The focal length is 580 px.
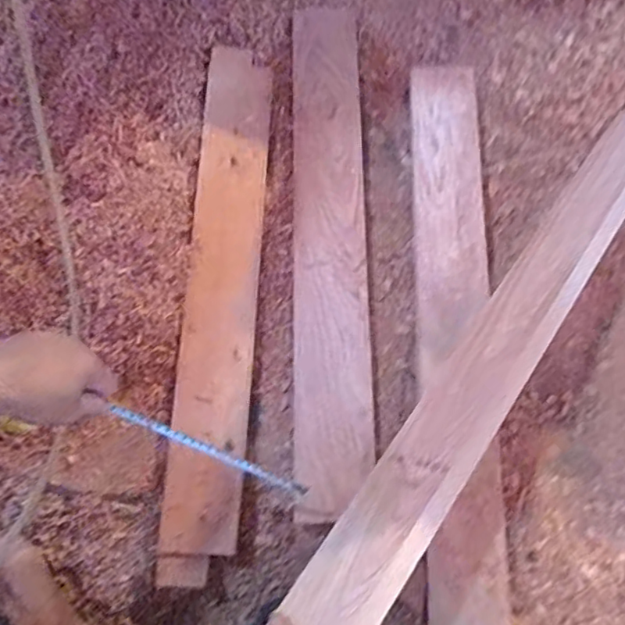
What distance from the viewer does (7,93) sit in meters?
0.90

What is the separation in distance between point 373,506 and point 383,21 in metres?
0.79

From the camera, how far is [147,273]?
0.77 m

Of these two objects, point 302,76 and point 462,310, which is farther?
point 302,76

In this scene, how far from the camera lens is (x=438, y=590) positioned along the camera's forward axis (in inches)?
26.61

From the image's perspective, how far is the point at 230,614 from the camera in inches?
30.17

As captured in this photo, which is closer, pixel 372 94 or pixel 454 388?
pixel 454 388

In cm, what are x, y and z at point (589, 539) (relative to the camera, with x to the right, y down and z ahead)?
(35.7, 29.3, 74.8)

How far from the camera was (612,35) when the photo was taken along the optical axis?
94.7 centimetres

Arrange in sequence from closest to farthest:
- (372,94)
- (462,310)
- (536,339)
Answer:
1. (536,339)
2. (462,310)
3. (372,94)

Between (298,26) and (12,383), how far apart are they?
0.75 meters

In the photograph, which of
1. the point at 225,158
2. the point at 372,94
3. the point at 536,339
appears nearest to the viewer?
the point at 536,339

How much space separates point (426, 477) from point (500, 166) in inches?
21.13

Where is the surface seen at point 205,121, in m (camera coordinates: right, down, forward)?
(-0.164, -0.292, 0.886)

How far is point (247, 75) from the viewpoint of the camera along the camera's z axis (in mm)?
926

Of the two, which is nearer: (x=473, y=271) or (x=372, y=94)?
(x=473, y=271)

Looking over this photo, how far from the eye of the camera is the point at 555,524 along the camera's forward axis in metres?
0.76

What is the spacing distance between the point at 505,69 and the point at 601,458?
2.039 feet

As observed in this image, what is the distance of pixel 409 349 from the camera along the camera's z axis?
2.717 ft

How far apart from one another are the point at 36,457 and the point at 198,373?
9.50 inches

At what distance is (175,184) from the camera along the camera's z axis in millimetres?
844

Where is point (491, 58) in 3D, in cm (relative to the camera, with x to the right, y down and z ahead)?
(29.7, -42.2, 96.1)

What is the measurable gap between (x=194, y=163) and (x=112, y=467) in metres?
0.45
